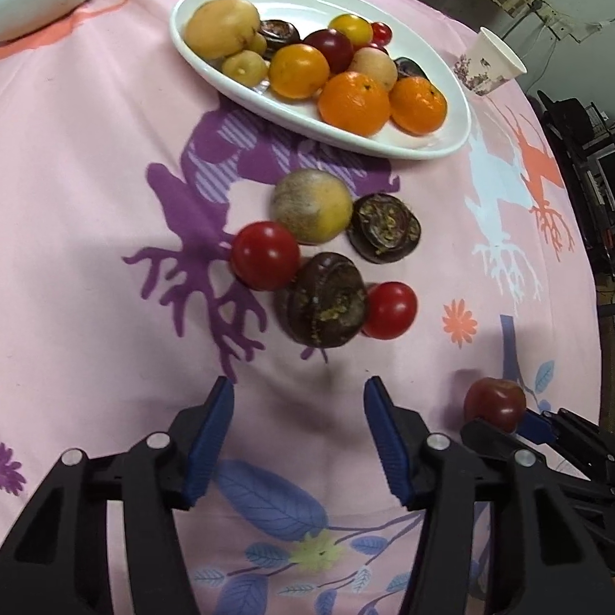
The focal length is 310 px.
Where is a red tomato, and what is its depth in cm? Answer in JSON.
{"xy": [263, 257], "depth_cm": 12.6}
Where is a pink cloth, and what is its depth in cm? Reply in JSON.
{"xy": [77, 183], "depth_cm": 12.2}
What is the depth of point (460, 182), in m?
0.22
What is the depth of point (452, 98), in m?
0.21
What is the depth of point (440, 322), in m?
0.18
